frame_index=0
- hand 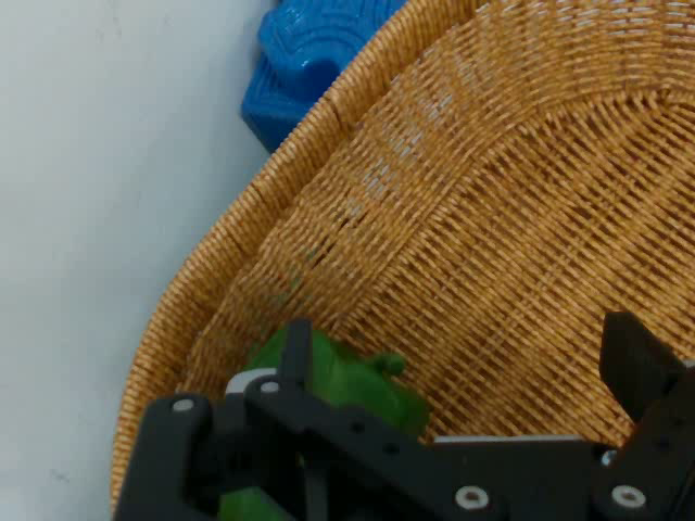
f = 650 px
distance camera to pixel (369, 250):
0.299m
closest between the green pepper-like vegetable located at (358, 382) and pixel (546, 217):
The green pepper-like vegetable located at (358, 382)
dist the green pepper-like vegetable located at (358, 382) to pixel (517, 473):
0.138m
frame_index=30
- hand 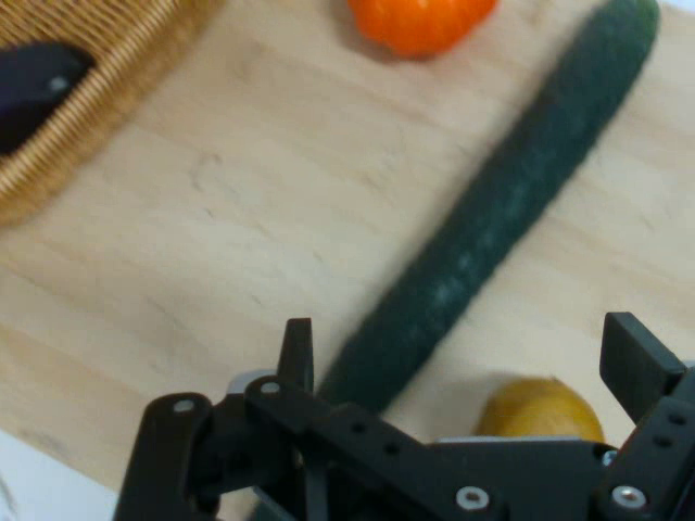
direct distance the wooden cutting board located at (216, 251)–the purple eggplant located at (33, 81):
0.112m
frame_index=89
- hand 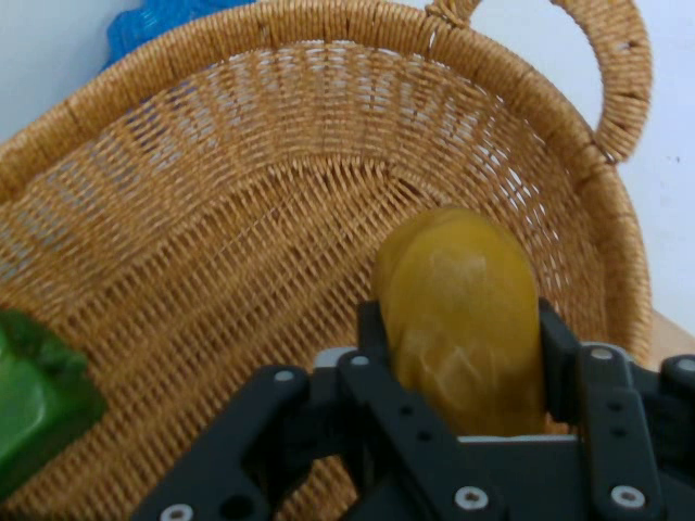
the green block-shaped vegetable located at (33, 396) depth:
0.247m
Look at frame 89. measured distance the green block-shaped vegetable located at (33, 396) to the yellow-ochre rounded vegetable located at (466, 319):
0.174m
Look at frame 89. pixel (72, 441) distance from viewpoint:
0.279m
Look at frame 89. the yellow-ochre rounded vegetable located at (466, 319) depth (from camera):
0.162m
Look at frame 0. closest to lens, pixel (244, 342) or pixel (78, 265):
Pixel (244, 342)
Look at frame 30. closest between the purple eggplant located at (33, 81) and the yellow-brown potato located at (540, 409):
The yellow-brown potato
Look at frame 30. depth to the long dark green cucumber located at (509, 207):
0.301m
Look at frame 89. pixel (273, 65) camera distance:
0.326m
